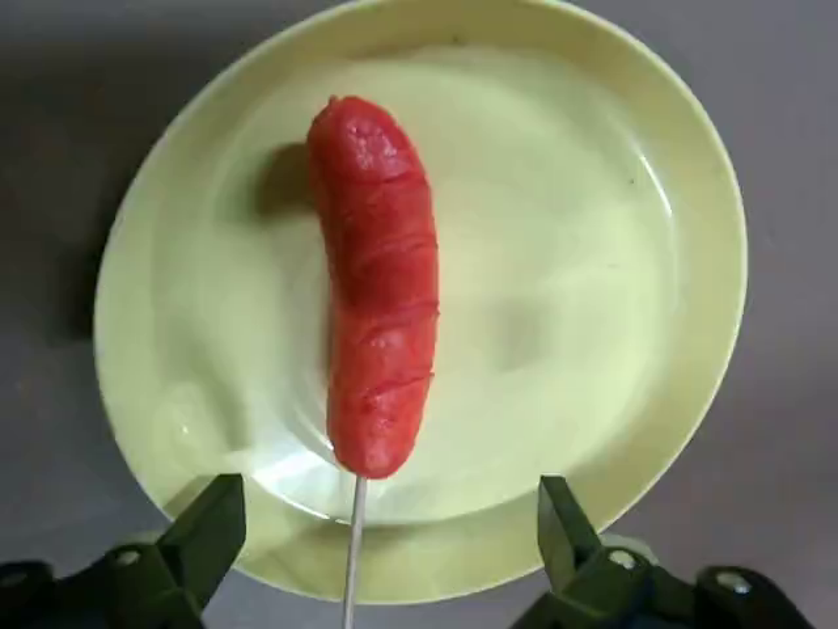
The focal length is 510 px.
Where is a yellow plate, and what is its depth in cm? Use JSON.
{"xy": [550, 288], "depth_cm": 16.1}
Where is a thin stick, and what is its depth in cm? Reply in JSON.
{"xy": [356, 551], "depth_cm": 15.7}
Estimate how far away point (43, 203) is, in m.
0.121
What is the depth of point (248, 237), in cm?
13.3
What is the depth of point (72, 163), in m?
0.119
